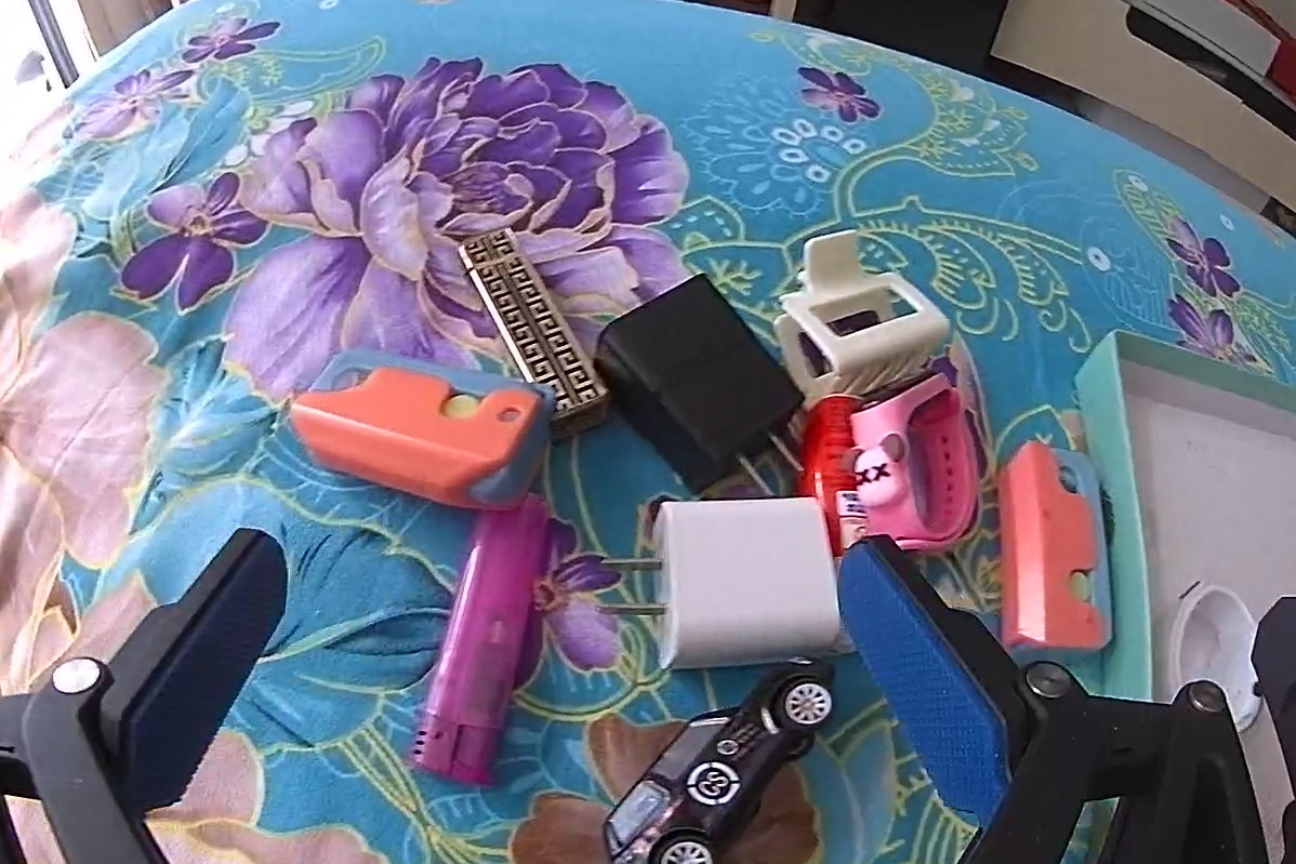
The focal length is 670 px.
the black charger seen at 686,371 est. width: 5.3 centimetres.
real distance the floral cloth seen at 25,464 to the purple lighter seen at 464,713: 18.3 centimetres.
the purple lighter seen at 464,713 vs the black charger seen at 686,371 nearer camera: The purple lighter.
